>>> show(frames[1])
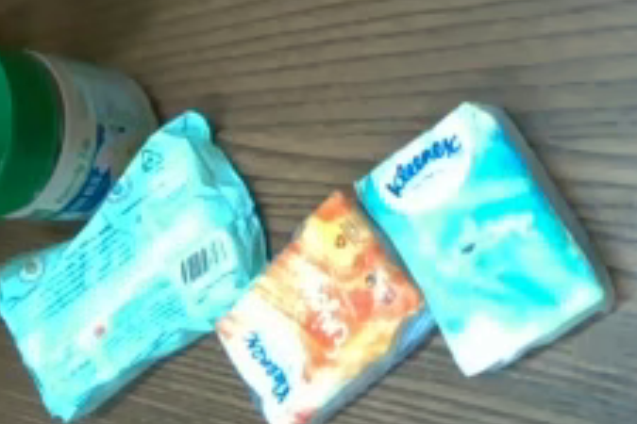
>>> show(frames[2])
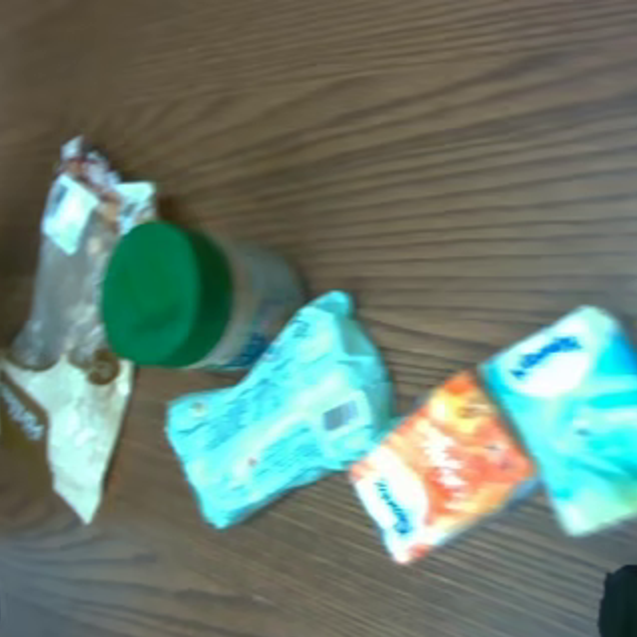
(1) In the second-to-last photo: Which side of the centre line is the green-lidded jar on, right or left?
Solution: Left.
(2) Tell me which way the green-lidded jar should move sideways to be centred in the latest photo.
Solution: Right.
